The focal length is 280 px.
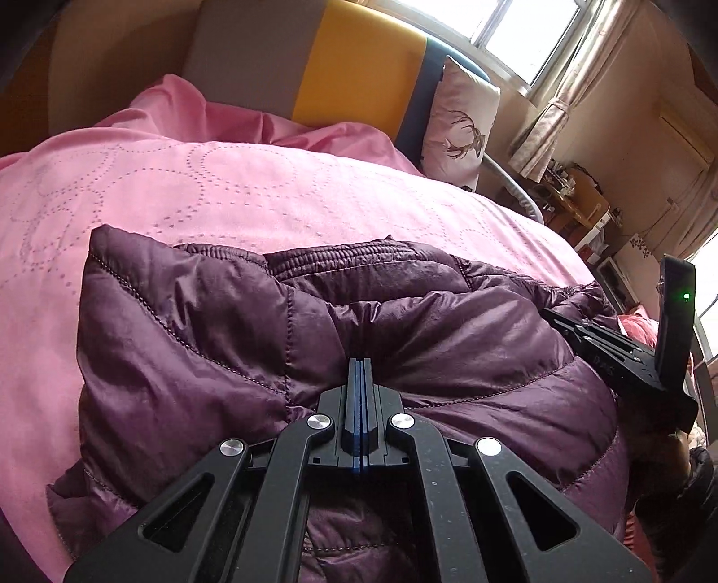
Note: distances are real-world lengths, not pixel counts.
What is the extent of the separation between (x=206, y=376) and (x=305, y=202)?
7.68 inches

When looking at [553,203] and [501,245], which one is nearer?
[501,245]

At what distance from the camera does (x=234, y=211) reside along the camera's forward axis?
202 mm

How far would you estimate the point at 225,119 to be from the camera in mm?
615

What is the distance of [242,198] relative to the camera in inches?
8.44

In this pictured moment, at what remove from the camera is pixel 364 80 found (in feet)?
2.327

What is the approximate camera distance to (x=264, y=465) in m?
0.062

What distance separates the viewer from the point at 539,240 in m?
0.461

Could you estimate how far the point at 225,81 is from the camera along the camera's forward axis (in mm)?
561

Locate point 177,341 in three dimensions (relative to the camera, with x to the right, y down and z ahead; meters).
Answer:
(-0.073, 0.016, 0.093)

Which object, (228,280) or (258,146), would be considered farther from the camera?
(258,146)

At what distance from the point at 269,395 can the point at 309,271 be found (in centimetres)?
6.3

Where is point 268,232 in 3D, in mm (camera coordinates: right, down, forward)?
(-70, -52, 201)

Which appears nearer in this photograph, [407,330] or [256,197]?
[407,330]

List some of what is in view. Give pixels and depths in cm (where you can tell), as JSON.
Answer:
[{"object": "ribbed collar band", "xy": [359, 255]}, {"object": "purple puffer jacket", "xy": [225, 341], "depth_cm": 10.1}]

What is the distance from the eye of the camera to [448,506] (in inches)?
1.71

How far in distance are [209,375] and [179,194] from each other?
7.24 inches
